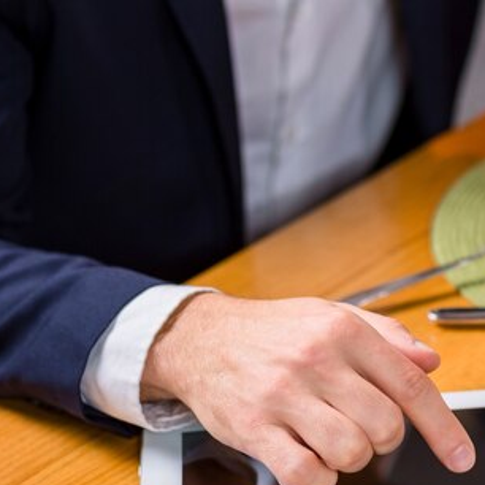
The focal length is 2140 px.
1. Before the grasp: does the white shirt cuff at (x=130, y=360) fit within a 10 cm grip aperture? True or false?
True
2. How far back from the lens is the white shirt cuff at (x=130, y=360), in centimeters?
~108 cm
